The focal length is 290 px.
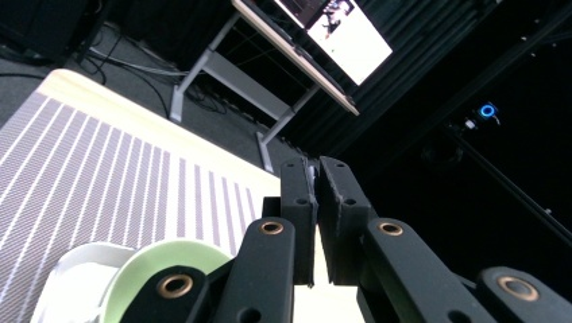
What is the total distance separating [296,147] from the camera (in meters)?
2.831

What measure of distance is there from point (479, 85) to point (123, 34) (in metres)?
2.241

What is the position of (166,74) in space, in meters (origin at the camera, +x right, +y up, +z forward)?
(-0.827, 0.606, 2.021)

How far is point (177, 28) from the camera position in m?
2.044

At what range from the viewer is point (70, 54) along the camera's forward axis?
134.2cm

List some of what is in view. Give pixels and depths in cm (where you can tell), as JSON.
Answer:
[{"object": "worktop", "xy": [223, 167], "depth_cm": 45.6}, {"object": "bright screen", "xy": [337, 31], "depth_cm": 196.1}, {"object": "small blue ring light", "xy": [487, 109]}]

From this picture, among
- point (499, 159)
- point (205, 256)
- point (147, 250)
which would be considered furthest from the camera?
point (499, 159)

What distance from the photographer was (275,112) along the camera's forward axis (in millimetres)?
2250

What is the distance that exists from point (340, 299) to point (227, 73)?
1.820 m

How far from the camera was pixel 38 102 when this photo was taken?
29.6cm

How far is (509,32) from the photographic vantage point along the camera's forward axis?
4.927 feet

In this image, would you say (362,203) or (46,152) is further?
(46,152)

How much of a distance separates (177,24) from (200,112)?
63.0 centimetres

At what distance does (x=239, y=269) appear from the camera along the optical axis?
57 mm

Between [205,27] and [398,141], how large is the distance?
60.14 inches

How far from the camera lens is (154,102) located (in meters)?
1.729

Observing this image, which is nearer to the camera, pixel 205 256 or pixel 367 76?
pixel 205 256

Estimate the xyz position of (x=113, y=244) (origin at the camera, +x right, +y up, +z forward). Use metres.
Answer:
(-0.136, -0.065, 0.229)
